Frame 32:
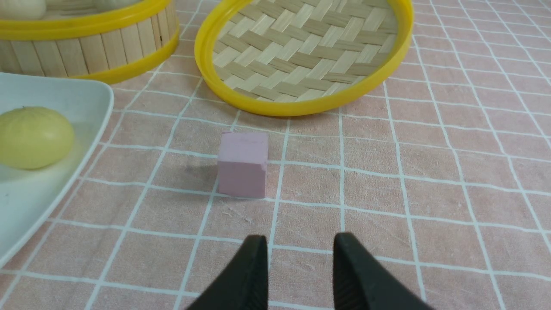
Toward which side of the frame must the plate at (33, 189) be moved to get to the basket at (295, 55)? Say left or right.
Right
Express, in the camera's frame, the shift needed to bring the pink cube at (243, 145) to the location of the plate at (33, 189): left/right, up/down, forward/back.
5.8 inches left, 1.2 inches down, 0.1 inches back
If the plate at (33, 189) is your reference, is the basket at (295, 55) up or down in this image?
Up
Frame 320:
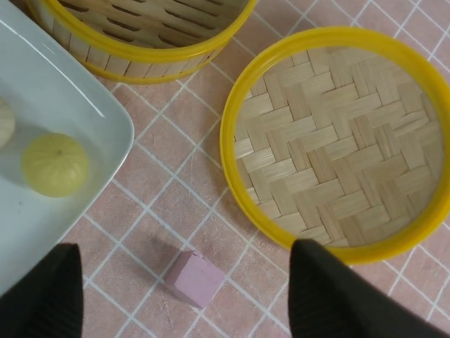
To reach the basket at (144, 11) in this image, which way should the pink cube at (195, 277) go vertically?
Up
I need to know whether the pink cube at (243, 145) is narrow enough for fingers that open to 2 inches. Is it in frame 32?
Yes
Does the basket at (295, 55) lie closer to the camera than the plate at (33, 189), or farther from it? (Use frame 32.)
Farther
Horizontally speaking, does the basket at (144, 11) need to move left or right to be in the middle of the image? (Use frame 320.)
Right
